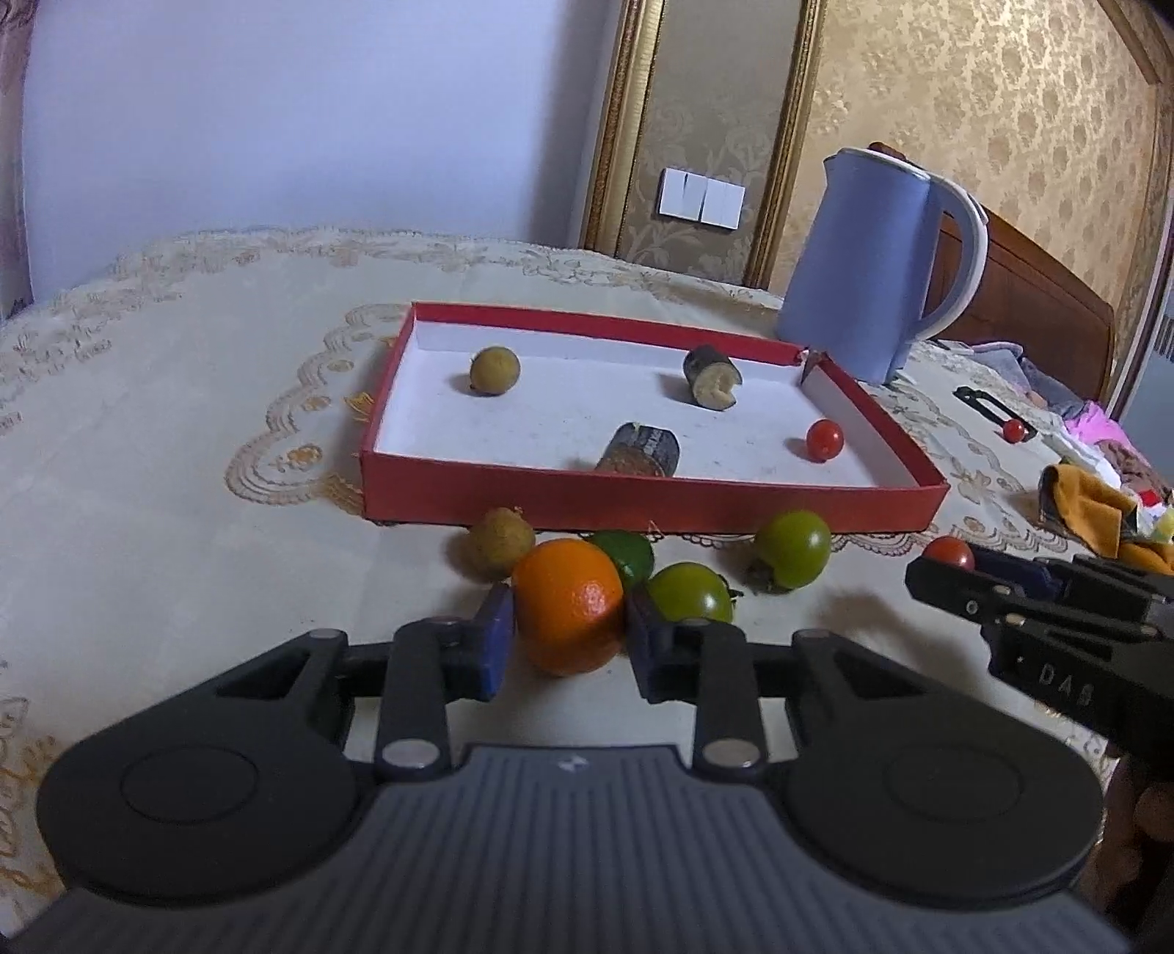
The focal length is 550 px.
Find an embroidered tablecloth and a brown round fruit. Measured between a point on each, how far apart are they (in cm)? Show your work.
Embroidered tablecloth: at (184, 412), depth ≈ 26.2 cm
Brown round fruit: at (494, 371), depth ≈ 31.7 cm
Difference in the image plane ≈ 18.4 cm
Depth difference = 31.7 - 26.2 = 5.5 cm
Distance = √(difference in the image plane² + depth difference²) = √(18.4² + 5.5²) = 19.2 cm
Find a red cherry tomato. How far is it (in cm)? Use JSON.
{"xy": [824, 439], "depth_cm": 32.8}
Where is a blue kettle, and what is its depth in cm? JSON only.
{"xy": [874, 265], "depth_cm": 45.4}
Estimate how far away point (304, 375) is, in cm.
31.9
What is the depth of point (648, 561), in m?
0.200
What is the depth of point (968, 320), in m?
1.190
